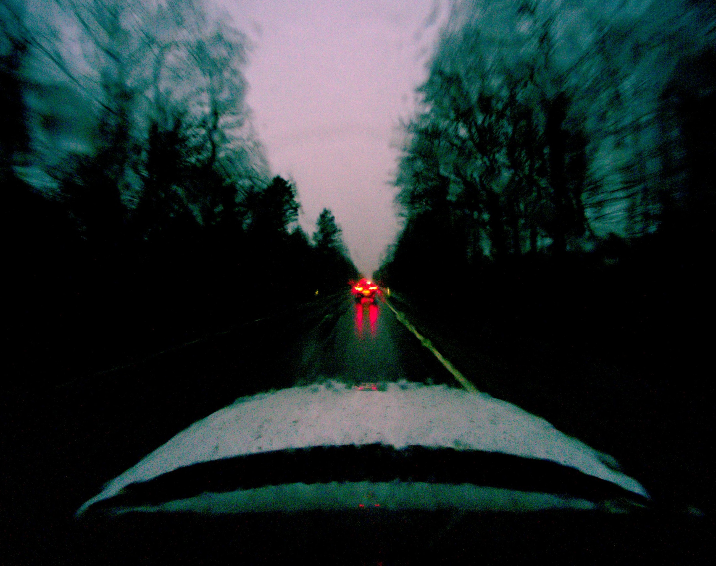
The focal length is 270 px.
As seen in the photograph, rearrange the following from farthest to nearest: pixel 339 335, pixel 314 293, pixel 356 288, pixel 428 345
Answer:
1. pixel 314 293
2. pixel 356 288
3. pixel 339 335
4. pixel 428 345

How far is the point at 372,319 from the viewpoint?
70.6 ft

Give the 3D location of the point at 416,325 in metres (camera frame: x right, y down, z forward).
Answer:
(1.94, 1.57, 9.63)

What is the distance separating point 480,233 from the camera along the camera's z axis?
73.9 feet

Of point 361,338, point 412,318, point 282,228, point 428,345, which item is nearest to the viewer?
point 428,345

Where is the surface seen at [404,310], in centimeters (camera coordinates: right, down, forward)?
(229, 158, 1490)

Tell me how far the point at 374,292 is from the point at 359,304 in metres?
1.50

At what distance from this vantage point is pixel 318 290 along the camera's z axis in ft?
107

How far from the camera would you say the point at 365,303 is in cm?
2183

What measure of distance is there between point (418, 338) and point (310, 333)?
326cm

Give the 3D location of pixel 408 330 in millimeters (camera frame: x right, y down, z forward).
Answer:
(1542, 1619, 9032)

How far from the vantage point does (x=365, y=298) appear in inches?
857

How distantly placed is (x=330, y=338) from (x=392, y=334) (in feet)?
6.03

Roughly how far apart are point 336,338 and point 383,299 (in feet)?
47.3

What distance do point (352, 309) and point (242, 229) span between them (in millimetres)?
12806

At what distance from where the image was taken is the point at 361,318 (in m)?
21.7

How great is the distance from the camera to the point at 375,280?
21.6m

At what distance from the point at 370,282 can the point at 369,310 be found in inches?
87.6

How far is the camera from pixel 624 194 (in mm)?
10028

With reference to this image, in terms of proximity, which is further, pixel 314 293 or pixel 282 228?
pixel 314 293

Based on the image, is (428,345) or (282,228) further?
(282,228)

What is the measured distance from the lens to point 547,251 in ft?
53.6
